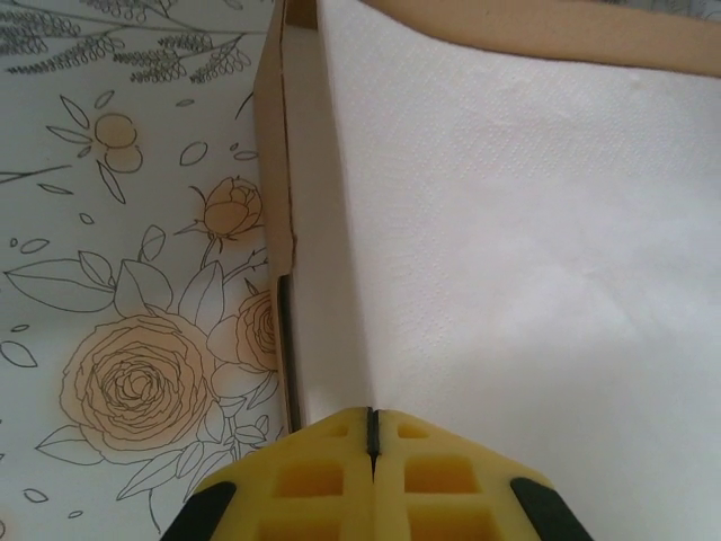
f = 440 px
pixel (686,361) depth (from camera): 5.3 inches
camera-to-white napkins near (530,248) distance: 4.7 inches
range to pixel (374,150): 4.1 inches
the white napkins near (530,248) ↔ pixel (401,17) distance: 2.7 inches
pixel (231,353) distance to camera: 5.2 inches
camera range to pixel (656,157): 5.4 inches
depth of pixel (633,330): 5.1 inches
